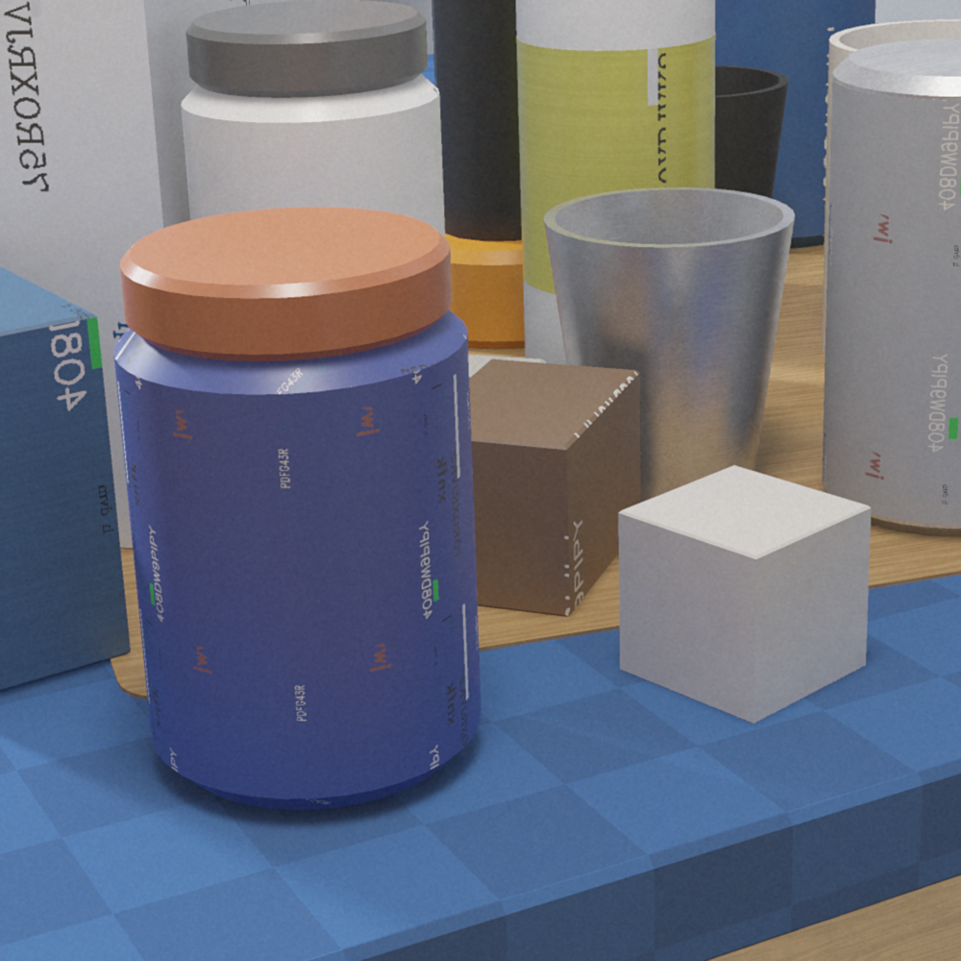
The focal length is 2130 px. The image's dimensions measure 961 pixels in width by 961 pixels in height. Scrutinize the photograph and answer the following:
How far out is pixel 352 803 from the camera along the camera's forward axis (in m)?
0.44

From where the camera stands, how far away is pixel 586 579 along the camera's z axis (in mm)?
536

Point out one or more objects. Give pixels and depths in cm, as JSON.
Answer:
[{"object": "cube", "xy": [744, 591], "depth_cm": 46.3}, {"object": "jar", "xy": [301, 503], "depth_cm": 41.1}]

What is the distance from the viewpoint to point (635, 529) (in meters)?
0.48

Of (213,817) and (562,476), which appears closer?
(213,817)

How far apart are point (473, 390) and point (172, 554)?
146 millimetres

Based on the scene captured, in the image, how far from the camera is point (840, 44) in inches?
26.79

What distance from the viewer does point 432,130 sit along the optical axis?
526 mm

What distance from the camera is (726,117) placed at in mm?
735

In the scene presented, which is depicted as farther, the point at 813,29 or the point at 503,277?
the point at 813,29

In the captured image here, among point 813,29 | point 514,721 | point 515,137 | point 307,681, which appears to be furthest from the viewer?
point 813,29

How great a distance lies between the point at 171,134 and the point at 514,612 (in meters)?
0.15

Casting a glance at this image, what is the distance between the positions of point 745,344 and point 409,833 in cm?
19.8

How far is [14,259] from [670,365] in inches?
6.86

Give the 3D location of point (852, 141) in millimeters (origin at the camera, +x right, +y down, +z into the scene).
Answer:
(95, -87, 544)

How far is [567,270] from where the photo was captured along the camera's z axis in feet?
1.89

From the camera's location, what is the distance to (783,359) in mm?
716

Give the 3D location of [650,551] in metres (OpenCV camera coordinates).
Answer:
(0.038, 0.016, 0.481)
